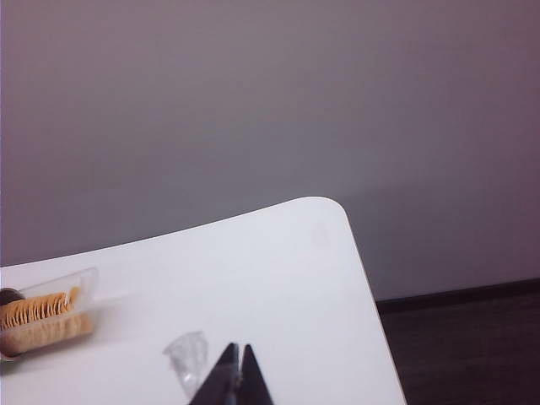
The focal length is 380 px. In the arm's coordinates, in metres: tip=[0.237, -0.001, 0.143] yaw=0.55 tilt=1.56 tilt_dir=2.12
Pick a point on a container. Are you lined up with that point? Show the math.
Container: at (52, 310)
Spot straight below the gripper: below the picture
Gap right in the picture ≈ -0.249 m
Gap up in the picture ≈ 0.194 m
Picture right, in the arm's axes = (cos(yaw), sin(yaw)) = (cos(0.55), sin(0.55)) = (0.853, 0.523)
Picture up, in the arm's axes = (-sin(yaw), cos(yaw)) = (-0.523, 0.853)
Move = gap right × picture right + gap up × picture up = -0.249 × (0.853, 0.523) + 0.194 × (-0.523, 0.853) = (-0.314, 0.035) m
Goal = tip + move = (0.237, -0.001) + (-0.314, 0.035) = (-0.077, 0.034) m
Length of the move = √((-0.314)² + 0.035²) = 0.316 m
Lined up (within 0.02 m)? 0.316 ≥ 0.02, so no
